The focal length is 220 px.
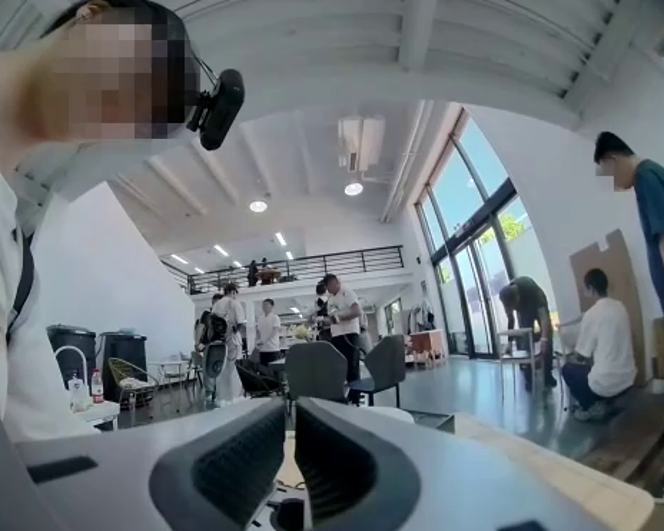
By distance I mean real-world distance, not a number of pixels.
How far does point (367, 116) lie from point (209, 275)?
238.75 inches

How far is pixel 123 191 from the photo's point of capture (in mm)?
4212

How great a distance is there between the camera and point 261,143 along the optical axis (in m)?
4.755

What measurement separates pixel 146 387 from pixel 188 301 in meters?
3.348

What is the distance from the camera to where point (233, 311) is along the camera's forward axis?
258.0 centimetres

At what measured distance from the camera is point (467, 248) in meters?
4.332

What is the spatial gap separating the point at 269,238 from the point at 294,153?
260.2 centimetres

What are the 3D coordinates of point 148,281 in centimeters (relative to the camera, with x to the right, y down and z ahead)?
(-332.6, 21.5, 306.1)

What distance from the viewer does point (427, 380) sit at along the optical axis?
3309 millimetres

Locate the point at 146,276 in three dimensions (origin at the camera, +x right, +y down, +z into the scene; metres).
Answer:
(-3.322, 0.131, 3.028)

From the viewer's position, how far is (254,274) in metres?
6.287

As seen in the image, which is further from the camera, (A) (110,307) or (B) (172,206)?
(B) (172,206)

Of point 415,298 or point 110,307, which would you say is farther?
point 415,298

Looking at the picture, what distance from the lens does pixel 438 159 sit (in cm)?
477.7

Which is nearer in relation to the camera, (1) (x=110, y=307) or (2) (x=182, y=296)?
(1) (x=110, y=307)

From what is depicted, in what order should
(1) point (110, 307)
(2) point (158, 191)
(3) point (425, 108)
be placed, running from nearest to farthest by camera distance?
(1) point (110, 307), (3) point (425, 108), (2) point (158, 191)

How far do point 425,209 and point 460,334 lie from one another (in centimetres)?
336.4

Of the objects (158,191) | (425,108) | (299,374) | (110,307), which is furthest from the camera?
(158,191)

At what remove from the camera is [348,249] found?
6.654 meters

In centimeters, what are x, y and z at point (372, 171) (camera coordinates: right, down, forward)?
(117.1, -260.5, 590.8)

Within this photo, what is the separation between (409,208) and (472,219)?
8.238 feet

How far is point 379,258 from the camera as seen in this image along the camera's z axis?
6745 mm

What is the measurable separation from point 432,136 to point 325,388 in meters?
5.123
